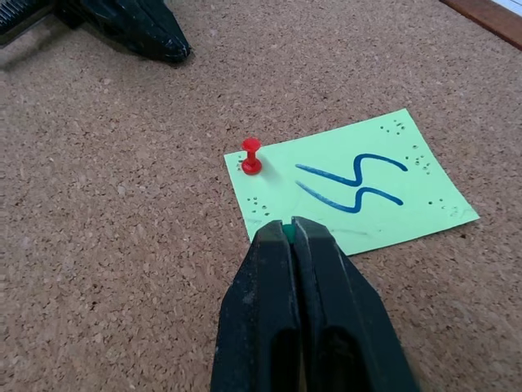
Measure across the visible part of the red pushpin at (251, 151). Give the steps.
True size ~ 1.5 cm
Edge pixels: (251, 137), (251, 175)
Size in the image = 175 - 137 = 38 px
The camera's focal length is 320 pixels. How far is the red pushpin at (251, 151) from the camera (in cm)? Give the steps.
Depth = focal length * true size / size in the image = 320 * 1.5 / 38 = 12.6 cm
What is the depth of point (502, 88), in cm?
13.9
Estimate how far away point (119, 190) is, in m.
0.124
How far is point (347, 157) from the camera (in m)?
0.126
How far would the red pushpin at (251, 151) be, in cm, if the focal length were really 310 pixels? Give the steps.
Depth = focal length * true size / size in the image = 310 * 1.5 / 38 = 12.2 cm
